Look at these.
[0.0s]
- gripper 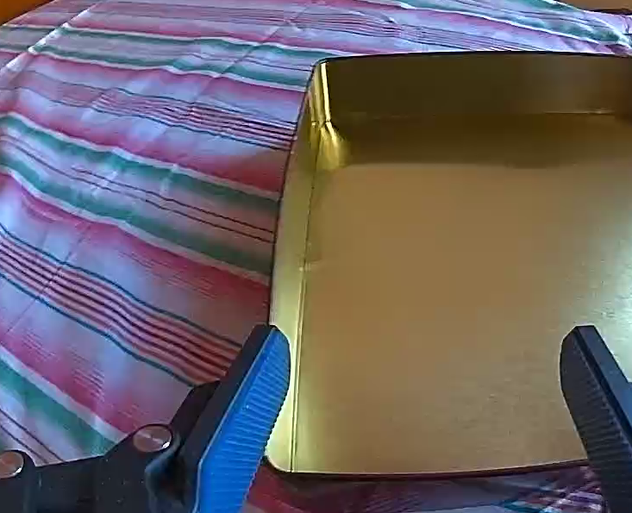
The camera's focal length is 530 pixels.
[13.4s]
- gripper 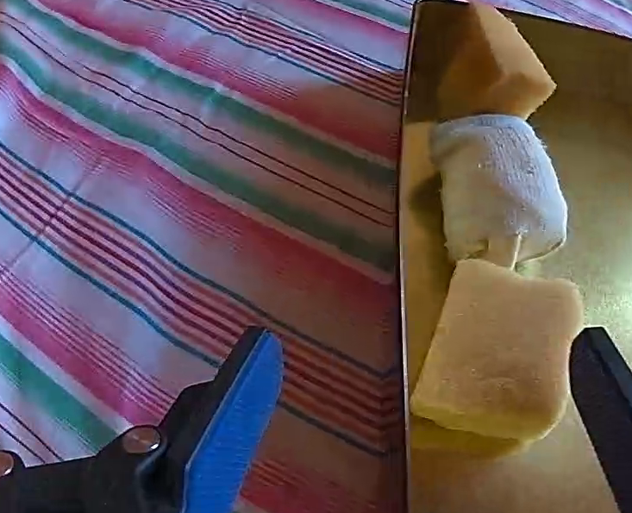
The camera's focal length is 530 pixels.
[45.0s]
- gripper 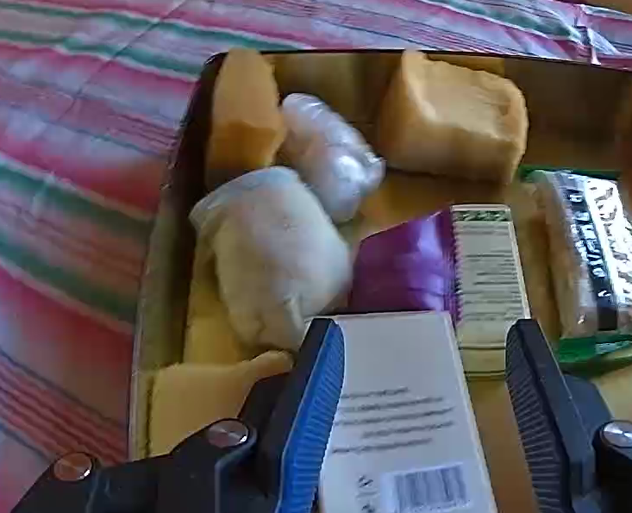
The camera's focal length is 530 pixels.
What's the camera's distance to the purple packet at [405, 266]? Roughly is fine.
It's about 21 centimetres away.
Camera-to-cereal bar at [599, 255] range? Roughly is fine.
22 centimetres or so.
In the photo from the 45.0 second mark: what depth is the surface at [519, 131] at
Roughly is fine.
Somewhere near 26 centimetres.
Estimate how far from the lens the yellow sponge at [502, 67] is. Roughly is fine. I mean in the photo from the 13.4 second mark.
That's 23 centimetres.
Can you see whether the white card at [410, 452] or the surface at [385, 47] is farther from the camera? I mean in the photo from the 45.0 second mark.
The surface at [385, 47], I'd say.
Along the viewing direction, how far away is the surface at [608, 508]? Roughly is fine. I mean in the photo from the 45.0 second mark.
6 centimetres.
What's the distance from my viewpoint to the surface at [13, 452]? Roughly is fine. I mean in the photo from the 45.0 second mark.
About 20 centimetres from the camera.
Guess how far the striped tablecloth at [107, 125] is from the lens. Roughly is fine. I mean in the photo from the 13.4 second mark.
I'd say 28 centimetres.
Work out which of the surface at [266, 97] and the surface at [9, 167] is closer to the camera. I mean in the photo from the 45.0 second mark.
The surface at [266, 97].
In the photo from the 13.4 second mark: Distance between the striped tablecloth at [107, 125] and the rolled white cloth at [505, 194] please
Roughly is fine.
Roughly 21 centimetres.
